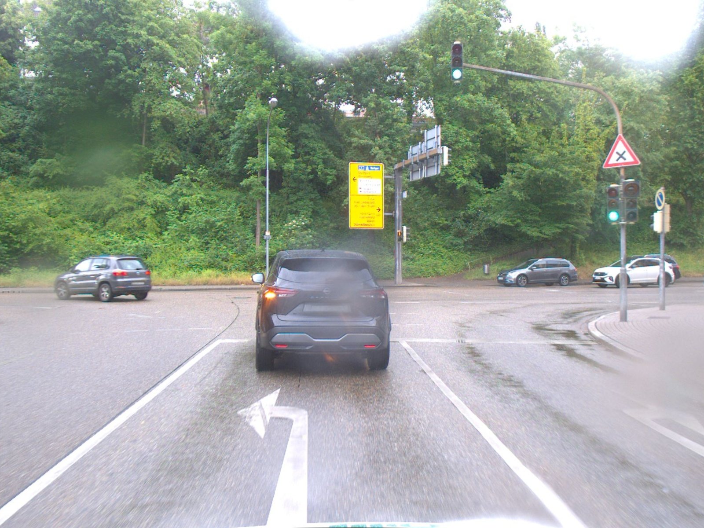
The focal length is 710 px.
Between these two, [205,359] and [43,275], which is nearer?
[205,359]

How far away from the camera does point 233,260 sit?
42.5 metres

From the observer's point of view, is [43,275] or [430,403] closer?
[430,403]

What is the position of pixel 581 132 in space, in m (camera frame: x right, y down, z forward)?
(14.81, -8.10, 45.89)

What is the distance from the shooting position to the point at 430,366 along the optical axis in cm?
1022

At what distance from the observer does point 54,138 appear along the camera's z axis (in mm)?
53121

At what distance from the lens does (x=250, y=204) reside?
47.3 metres

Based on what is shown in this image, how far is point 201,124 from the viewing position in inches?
2323

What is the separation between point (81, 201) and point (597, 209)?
1312 inches

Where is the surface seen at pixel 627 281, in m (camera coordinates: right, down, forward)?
(13.98, 0.83, 36.12)

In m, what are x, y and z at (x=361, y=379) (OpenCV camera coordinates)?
(0.11, 1.39, 9.01)

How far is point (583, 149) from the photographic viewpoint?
45868mm

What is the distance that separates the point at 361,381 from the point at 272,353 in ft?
3.91

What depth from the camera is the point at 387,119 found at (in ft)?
148

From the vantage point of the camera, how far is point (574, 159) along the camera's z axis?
1713 inches

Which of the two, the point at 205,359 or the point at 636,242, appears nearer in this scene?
the point at 205,359

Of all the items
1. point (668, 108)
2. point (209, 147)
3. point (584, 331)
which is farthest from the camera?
point (209, 147)

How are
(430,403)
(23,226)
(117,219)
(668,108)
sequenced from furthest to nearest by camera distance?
(668,108), (117,219), (23,226), (430,403)

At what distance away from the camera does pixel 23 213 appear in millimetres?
39686

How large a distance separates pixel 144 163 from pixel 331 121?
603 inches

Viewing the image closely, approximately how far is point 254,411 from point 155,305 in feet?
62.2

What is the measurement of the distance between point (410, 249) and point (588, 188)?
12.0 metres

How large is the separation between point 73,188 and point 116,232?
9634 millimetres
